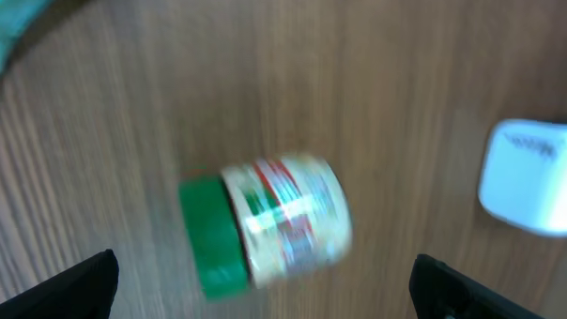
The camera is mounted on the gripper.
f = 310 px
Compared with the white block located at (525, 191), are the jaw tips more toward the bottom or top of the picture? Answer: bottom
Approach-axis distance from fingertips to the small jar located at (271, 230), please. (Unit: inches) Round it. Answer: 2 inches
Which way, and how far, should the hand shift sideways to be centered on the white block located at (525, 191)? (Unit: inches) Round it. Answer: right by 9 inches
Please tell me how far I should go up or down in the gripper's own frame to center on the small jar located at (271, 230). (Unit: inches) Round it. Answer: down by 1 inch
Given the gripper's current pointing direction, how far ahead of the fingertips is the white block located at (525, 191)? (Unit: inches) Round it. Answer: 6 inches
